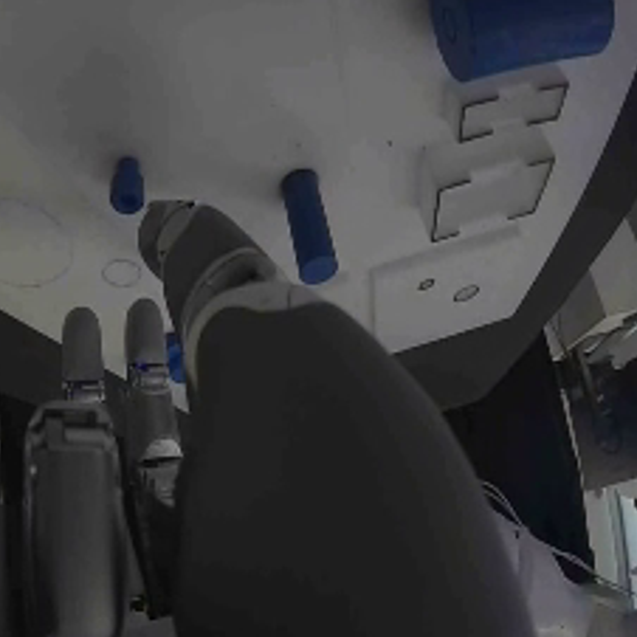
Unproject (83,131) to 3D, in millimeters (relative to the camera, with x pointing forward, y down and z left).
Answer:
(106, -54, 75)

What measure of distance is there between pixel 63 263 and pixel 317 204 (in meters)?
0.13

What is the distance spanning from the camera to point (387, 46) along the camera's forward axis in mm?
134

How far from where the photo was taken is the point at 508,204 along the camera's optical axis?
0.20 meters

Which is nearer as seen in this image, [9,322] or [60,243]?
[60,243]

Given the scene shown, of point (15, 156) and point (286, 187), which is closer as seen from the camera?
point (15, 156)

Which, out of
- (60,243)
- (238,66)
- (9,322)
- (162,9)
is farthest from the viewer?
(9,322)

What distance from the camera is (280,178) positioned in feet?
0.52

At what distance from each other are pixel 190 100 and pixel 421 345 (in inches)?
13.31

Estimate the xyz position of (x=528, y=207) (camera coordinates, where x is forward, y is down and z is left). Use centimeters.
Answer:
(20.3, -5.2, -12.0)

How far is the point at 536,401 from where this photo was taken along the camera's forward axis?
152.9 centimetres

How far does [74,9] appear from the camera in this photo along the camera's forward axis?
3.03 inches

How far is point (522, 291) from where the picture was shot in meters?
0.36

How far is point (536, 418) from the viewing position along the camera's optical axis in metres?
1.51

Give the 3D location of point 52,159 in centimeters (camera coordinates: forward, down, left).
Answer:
(10.9, -5.0, 9.0)

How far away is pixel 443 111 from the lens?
16.6 cm

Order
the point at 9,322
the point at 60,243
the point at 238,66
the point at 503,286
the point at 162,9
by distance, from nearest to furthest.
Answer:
1. the point at 162,9
2. the point at 238,66
3. the point at 60,243
4. the point at 9,322
5. the point at 503,286

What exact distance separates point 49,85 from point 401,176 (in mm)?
160

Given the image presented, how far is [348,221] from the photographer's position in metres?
0.21

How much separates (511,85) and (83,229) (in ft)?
0.64

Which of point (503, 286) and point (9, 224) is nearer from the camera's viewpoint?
point (9, 224)

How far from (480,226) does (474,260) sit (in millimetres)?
25
